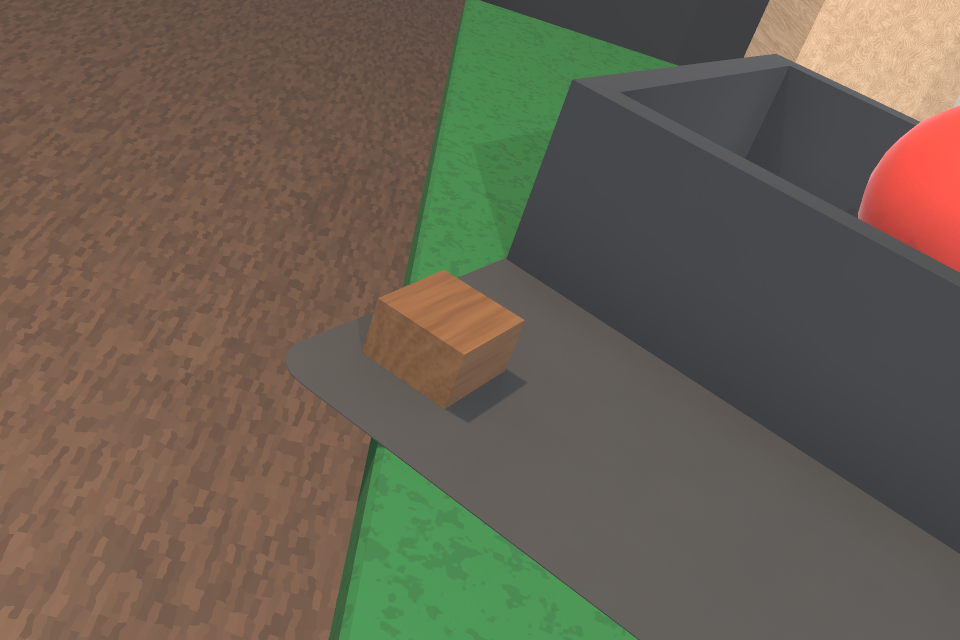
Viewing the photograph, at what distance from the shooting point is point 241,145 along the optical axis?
6.165ft

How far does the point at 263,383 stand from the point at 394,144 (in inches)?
36.74

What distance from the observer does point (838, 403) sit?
0.326 m

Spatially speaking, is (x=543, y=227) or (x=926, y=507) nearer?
(x=926, y=507)

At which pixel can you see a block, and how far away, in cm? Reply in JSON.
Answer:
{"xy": [442, 337], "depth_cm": 29.0}

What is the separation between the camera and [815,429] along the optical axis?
1.092 feet

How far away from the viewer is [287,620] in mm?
997

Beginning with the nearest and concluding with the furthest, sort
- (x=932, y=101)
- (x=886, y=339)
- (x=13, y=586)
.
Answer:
(x=886, y=339) → (x=13, y=586) → (x=932, y=101)

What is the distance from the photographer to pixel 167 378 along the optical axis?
4.105 feet

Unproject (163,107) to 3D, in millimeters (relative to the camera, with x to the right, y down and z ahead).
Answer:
(-605, -407, 1914)

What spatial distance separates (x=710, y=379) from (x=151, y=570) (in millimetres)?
798

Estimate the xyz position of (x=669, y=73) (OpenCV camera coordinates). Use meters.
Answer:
(0.077, -0.100, 0.404)

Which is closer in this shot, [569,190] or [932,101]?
[569,190]

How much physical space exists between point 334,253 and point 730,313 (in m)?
1.348

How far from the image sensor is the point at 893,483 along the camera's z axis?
322mm

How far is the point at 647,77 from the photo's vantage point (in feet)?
1.273

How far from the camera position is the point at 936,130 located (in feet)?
1.049

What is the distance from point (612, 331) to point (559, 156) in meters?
0.067
